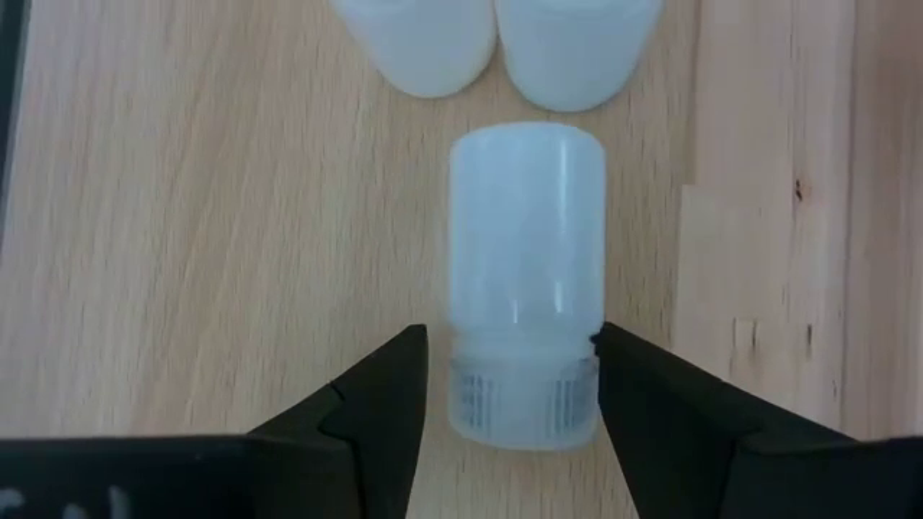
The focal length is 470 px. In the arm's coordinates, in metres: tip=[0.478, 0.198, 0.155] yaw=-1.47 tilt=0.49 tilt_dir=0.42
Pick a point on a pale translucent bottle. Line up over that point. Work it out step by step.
Pale translucent bottle: at (525, 297)
Spot straight below the gripper: (509, 346)
Gap right in the image ≈ 0.005 m
Gap up in the image ≈ 0.011 m
Image right, in the arm's axes = (cos(yaw), sin(yaw)) = (cos(-1.47), sin(-1.47)) = (0.101, -0.995)
Image up, in the arm's axes = (-sin(yaw), cos(yaw)) = (0.995, 0.101)
Move = gap right · image right + gap up · image up = 0.005 · (0.101, -0.995) + 0.011 · (0.995, 0.101) = (0.011, -0.004) m
New position = tip + move = (0.478, 0.198) + (0.011, -0.004) = (0.489, 0.194) m
Length of the move = √(0.011² + (-0.004)²) = 0.012 m
Lined up before moving (within 0.02 m)? 0.012 < 0.02, so yes
